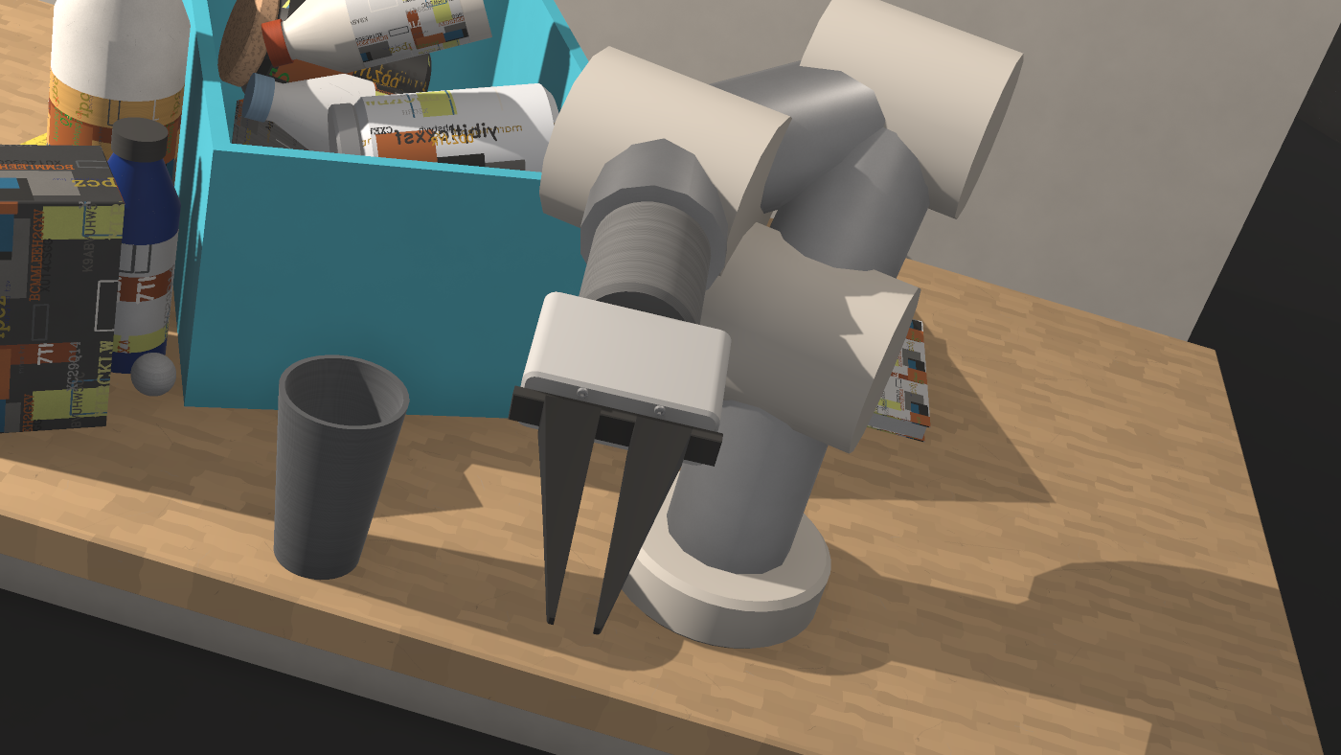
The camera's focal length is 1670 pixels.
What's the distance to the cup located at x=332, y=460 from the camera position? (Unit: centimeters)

83.8 centimetres.

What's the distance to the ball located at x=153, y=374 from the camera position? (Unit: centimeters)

97.2 centimetres.

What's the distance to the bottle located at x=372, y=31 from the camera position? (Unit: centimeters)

110.4 centimetres.

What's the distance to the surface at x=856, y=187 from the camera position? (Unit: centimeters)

86.5 centimetres.

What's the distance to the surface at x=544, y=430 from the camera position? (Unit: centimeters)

70.4 centimetres.

